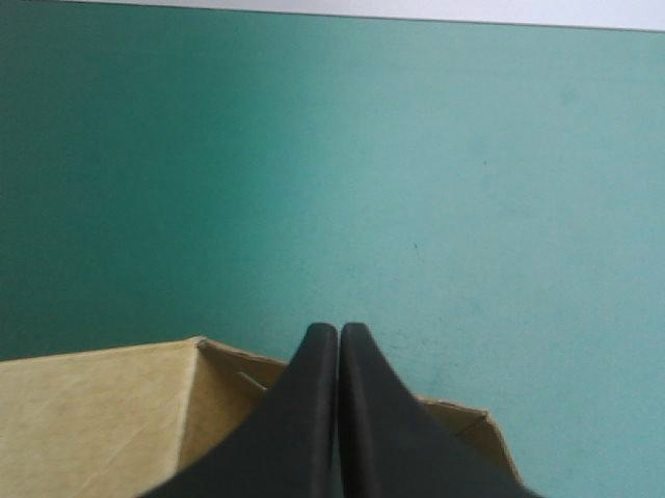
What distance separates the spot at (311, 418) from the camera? 7.9 centimetres
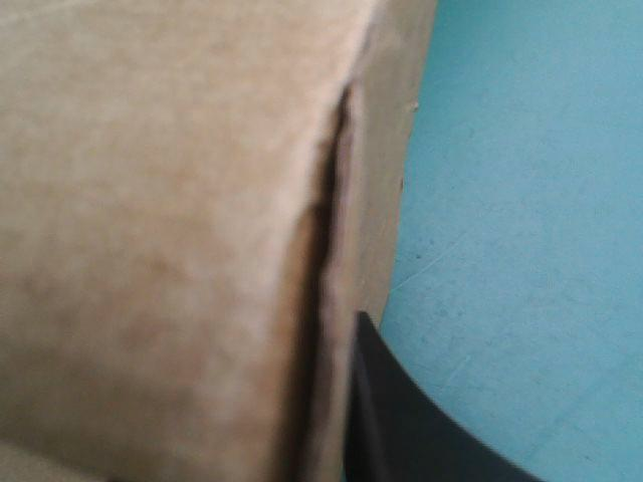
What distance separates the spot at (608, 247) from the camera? 22.1 centimetres
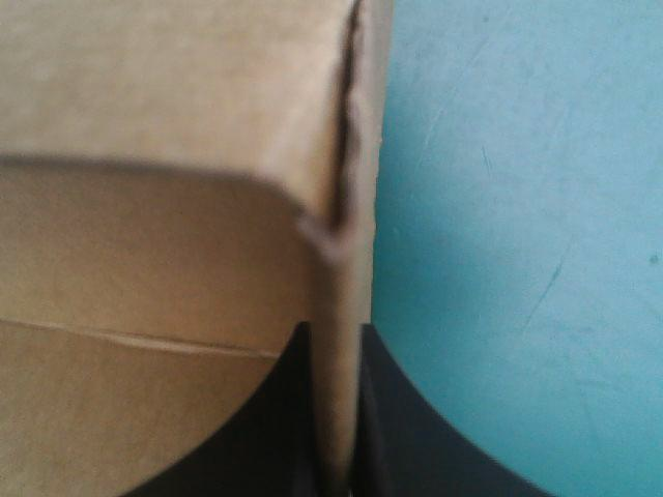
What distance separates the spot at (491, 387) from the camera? 21.8 centimetres
